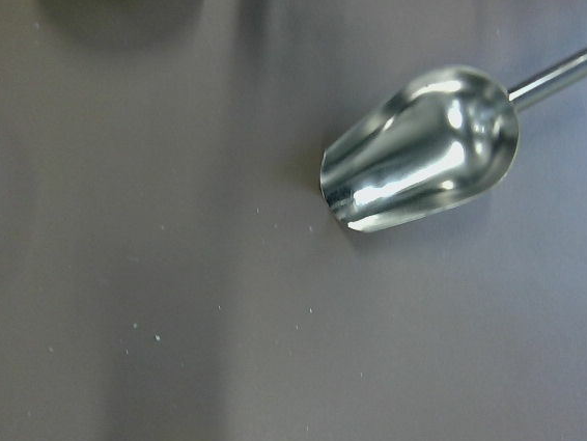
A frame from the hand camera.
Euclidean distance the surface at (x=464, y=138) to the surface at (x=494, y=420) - 218 millimeters
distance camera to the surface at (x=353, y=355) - 368 millimeters
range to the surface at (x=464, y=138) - 361 millimeters
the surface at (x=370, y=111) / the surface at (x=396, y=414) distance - 238 millimeters
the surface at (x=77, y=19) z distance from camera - 385 millimeters
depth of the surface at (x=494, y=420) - 368 millimeters
